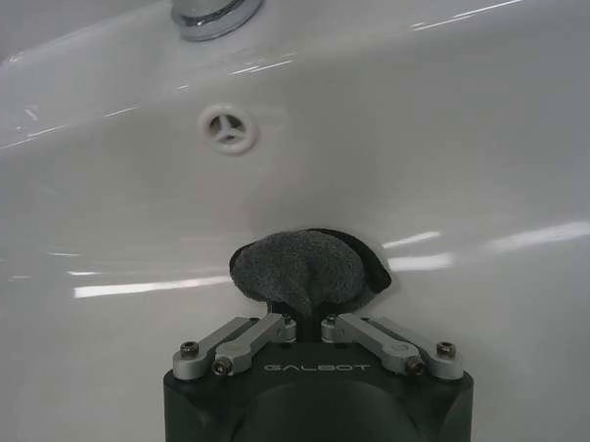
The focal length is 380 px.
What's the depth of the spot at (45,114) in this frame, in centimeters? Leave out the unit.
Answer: 20.7
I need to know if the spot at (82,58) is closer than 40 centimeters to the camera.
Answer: yes
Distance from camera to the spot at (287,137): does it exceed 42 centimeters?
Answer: no
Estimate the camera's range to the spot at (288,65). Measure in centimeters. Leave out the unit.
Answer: 17.4
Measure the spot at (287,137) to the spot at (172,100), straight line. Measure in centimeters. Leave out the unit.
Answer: 5.9
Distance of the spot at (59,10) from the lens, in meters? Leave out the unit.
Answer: 0.225
